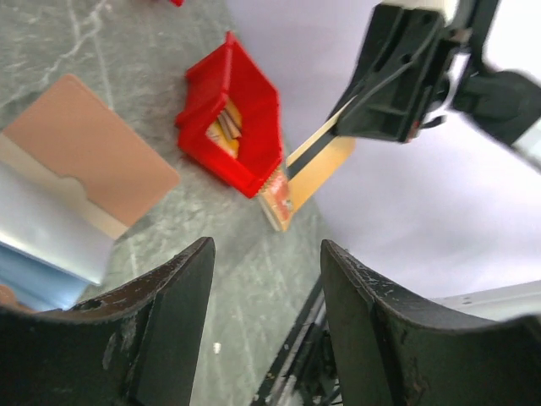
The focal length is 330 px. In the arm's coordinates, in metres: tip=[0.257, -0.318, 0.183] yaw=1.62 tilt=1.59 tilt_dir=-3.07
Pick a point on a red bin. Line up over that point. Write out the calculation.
Red bin: pixel (226, 75)
Where the gripper would land: (68, 327)
Offset right in the picture ≈ 0.015 m
Offset up in the picture ≈ 0.271 m
Picture right, in the arm's axes = (cos(yaw), sin(yaw)) = (cos(1.62), sin(1.62)) = (-0.049, 0.999)
Picture up, in the arm's axes = (-sin(yaw), cos(yaw)) = (-0.999, -0.049)
Move = offset right × picture right + offset up × picture up = 0.015 × (-0.049, 0.999) + 0.271 × (-0.999, -0.049) = (-0.271, 0.002) m
New position = tip + move = (0.257, -0.318) + (-0.271, 0.002) = (-0.014, -0.316) m
Length of the move = √((-0.271)² + 0.002²) = 0.271 m
Lined up before the move (within 0.02 m)? 0.271 ≥ 0.02, so no
